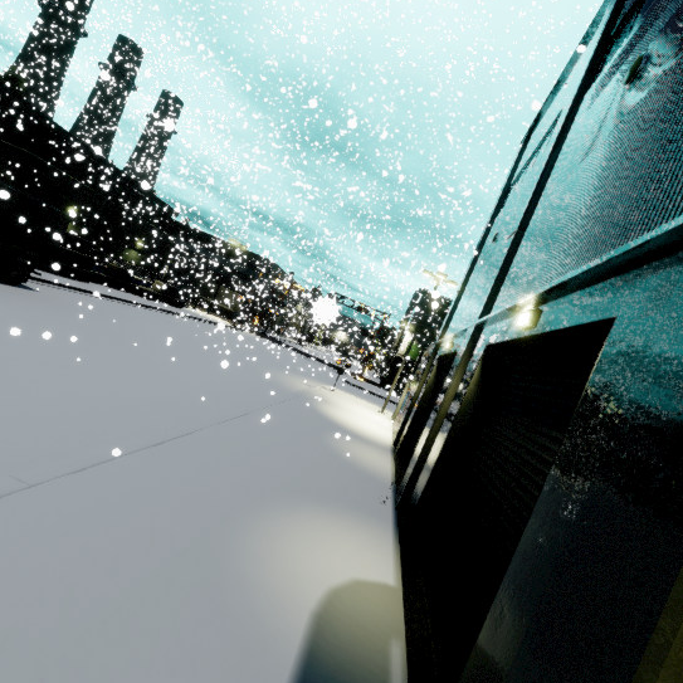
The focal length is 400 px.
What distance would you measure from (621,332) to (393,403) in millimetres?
37974

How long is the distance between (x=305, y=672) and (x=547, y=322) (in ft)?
16.2

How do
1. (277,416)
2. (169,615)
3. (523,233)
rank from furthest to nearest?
(277,416) → (523,233) → (169,615)

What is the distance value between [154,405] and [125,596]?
7366 millimetres

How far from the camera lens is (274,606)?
464 centimetres

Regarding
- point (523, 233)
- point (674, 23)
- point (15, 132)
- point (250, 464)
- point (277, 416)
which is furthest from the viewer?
point (15, 132)

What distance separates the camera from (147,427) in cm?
916

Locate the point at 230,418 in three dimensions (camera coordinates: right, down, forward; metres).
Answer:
(-3.06, 2.16, 11.34)

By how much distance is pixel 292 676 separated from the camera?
378 cm

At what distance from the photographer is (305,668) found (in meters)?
3.93

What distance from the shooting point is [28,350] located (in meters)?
11.1

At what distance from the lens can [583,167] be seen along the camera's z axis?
6.95 m

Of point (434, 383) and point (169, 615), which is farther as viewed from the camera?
point (434, 383)

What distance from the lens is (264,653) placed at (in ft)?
12.9

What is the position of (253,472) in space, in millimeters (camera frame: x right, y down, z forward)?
(-1797, 2713, 8310)

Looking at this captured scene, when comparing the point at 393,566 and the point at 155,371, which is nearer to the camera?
the point at 393,566

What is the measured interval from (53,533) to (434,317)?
5844 centimetres

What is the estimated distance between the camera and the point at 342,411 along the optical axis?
20710 millimetres

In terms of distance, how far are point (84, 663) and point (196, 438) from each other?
5818 mm

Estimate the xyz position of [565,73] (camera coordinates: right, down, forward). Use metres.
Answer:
(7.80, -9.27, 13.95)

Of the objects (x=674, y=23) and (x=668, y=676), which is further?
(x=674, y=23)

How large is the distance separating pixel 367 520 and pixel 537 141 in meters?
14.4

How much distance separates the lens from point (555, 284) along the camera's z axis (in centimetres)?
485
